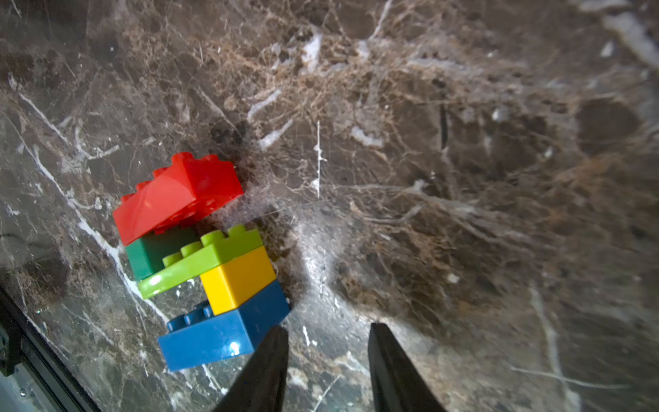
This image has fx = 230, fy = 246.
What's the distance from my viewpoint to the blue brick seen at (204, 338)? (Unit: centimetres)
11.2

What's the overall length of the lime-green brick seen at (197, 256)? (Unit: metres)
0.069

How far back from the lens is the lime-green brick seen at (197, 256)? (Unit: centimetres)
10.8

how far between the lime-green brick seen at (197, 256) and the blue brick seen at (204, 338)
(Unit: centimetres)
3.8

